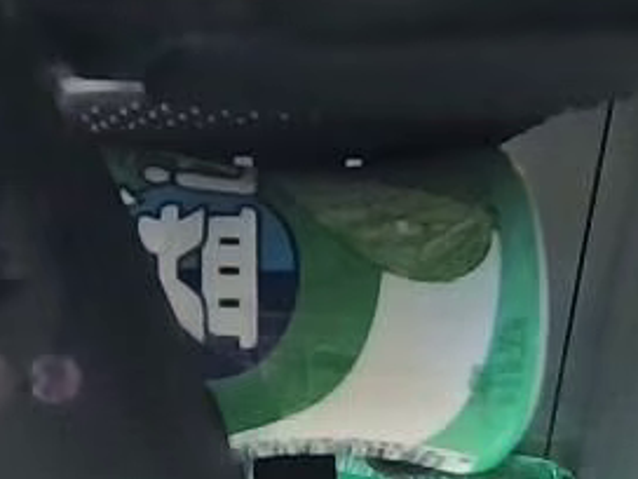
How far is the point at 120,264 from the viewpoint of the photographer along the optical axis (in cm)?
5.5

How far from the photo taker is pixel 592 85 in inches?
2.60

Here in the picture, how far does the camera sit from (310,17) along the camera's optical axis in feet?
0.181

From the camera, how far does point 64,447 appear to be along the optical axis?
0.053 meters

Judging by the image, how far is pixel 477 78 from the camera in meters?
0.062

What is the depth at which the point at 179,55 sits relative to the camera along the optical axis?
0.186 feet

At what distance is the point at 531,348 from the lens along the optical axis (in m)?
0.094

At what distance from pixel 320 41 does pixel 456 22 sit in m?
0.010

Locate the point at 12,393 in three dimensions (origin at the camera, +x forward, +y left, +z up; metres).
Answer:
(0.050, 0.023, -0.011)

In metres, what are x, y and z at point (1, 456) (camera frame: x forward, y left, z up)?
(0.051, 0.025, -0.017)

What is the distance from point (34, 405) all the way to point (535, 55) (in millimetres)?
48

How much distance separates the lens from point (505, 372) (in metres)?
0.094

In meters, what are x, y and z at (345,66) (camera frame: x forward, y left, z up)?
(0.059, -0.002, 0.013)

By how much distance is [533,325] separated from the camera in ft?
0.312
